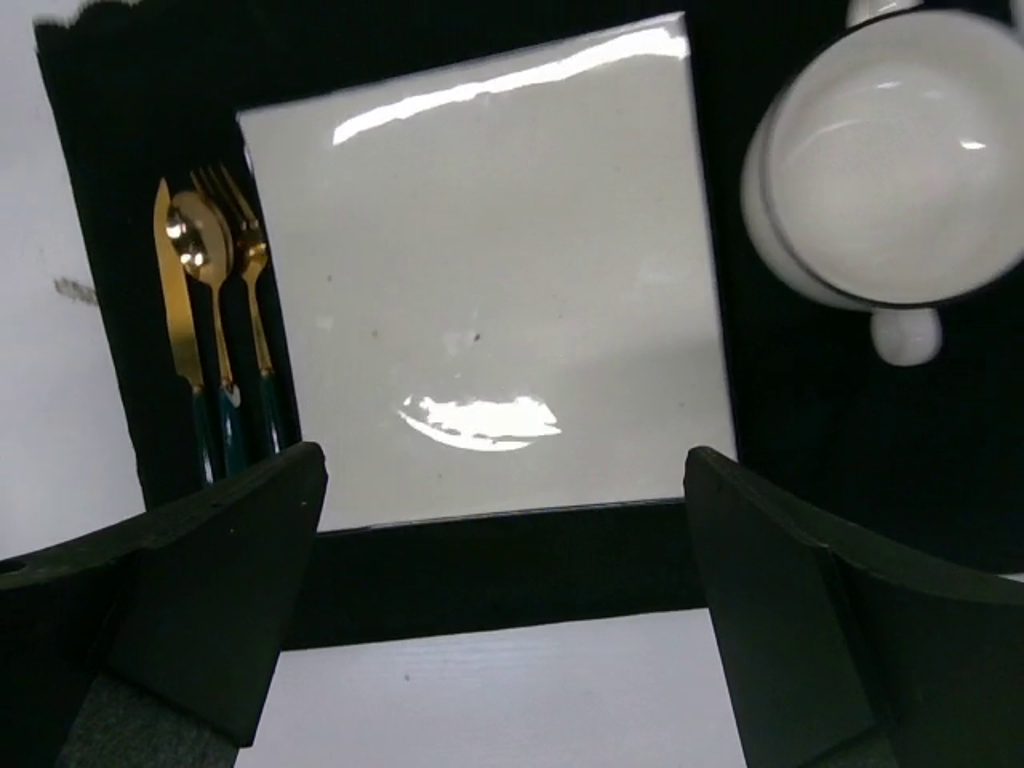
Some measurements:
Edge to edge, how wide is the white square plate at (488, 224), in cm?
Probably around 20.9 centimetres.

